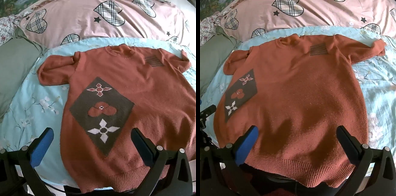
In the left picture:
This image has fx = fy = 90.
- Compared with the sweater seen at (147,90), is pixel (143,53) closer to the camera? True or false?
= false
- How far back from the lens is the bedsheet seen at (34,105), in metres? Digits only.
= 0.275
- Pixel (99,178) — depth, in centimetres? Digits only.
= 13.5
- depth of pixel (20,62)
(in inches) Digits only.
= 13.8
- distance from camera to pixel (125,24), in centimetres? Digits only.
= 44.8
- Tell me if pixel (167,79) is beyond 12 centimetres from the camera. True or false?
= true
